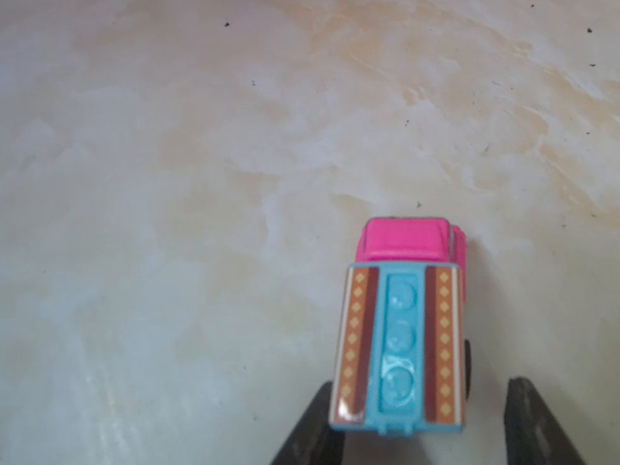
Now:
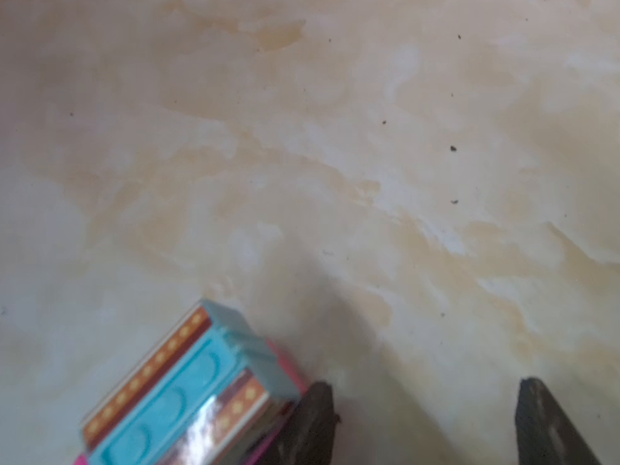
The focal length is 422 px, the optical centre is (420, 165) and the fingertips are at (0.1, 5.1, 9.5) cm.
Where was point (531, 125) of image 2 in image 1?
out of view
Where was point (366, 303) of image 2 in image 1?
[528, 118]
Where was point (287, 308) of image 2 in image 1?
[468, 112]
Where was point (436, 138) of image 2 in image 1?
[575, 21]
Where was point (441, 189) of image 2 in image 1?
[581, 55]
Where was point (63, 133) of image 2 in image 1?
out of view
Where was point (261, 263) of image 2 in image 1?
[445, 82]
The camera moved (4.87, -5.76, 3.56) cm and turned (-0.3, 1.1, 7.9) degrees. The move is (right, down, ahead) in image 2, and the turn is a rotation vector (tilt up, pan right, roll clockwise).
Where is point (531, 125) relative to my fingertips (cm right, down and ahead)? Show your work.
Same point in image 1: out of view, so can't triangulate
Estimated depth ≈ 14.9 cm
Right of the camera = (x - centre x) * depth / focal length = (531 - 420) * 14.9 / 422 = 3.9 cm
Down from the camera = (y - centre y) * depth / focal length = (125 - 165) * 14.9 / 422 = -1.4 cm
Offset = (right, down, depth) - fingertips = (3.9, -1.4, 14.9) - (0.1, 5.1, 9.5) = (3.8, -6.5, 5.4) cm
Is that point where the fingertips would close? no
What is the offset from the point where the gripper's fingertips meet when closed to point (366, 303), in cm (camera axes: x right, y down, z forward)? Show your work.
Same point in image 1: (528, 118)
Lens distortion: small
With the camera's turn undone = (528, 118) rotated by (0.3, -1.1, -7.9) degrees = (512, 102)
Shift in y = 102 - 303 = -201 px
Pixels from centre = 102 - 165 = -63 px
Depth = (focal length * move down - pixels from centre * move ahead) / shift = (422 * (-5.76) - (-63) * 3.56) / (-201) = (-2430.72 - (-224.28)) / (-201) = -2206.44 / (-201) = 11.0 cm
Right of the camera ≈ -1.4 cm
Down from the camera ≈ 3.4 cm
Offset = (right, down, depth) - fingertips = (-1.4, 3.4, 11.0) - (0.1, 5.1, 9.5) = (-1.5, -1.7, 1.5) cm
Is that point where the fingertips would close? no
